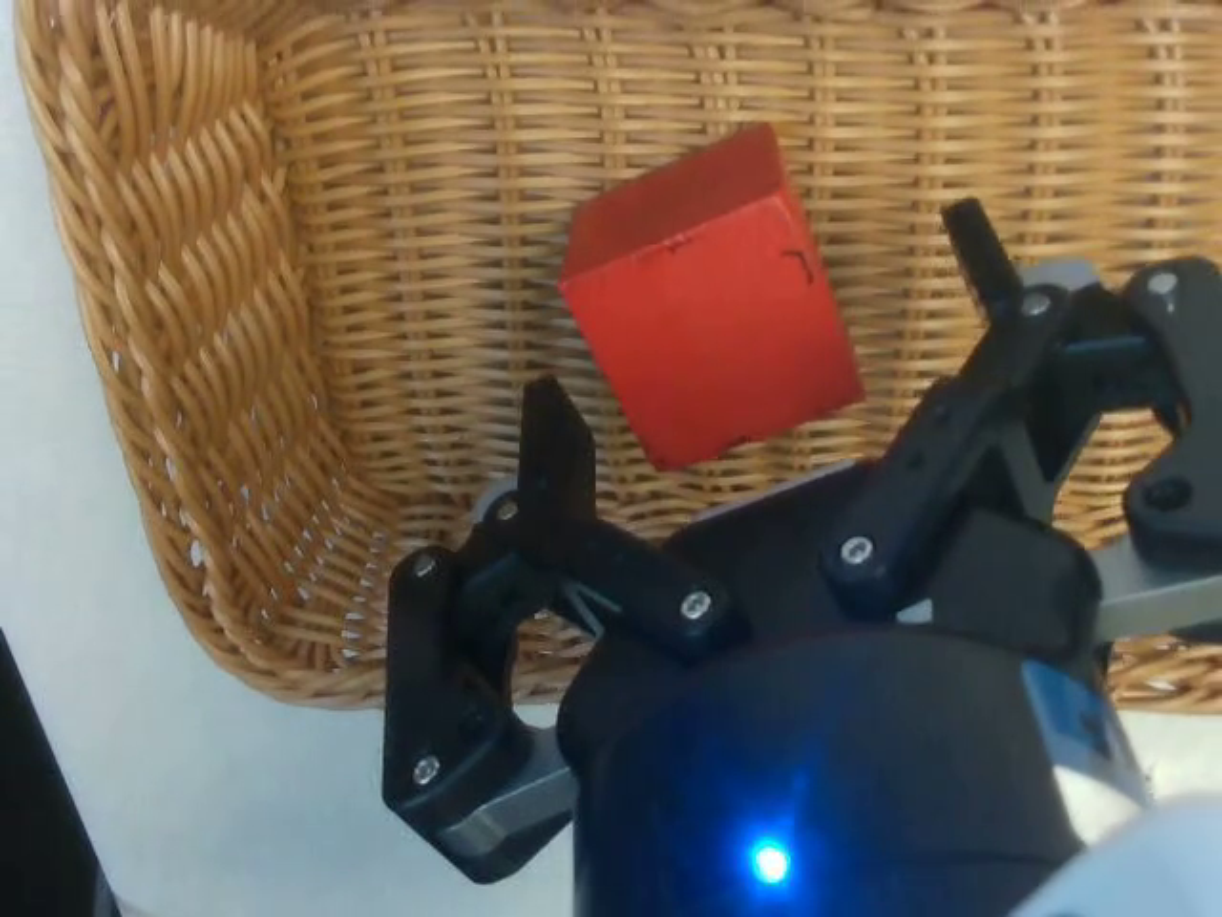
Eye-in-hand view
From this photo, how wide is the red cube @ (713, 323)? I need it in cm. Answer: I'd say 5.0cm.
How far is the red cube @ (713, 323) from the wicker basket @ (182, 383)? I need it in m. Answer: 0.119m
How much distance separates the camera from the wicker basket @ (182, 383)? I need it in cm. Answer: The depth is 26.0cm.
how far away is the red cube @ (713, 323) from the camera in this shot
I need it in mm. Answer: That's 238mm.
